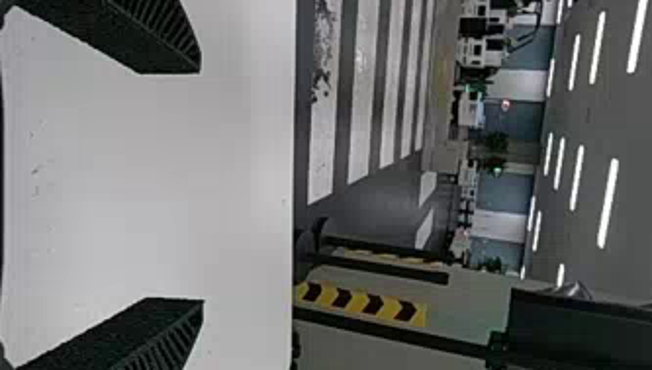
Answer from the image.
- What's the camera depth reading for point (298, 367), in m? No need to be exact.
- I'd estimate 2.6 metres.
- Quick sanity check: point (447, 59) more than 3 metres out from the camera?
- yep
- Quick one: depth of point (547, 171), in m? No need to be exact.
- Close to 10.9 metres.
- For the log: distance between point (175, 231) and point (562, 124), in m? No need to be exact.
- 10.8 metres or so.
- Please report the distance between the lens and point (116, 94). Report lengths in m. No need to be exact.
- 0.4 metres or so.
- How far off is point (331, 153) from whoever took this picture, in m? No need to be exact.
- The depth is 2.9 metres.
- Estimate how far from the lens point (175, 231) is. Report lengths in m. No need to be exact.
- It's roughly 0.4 metres from the lens.
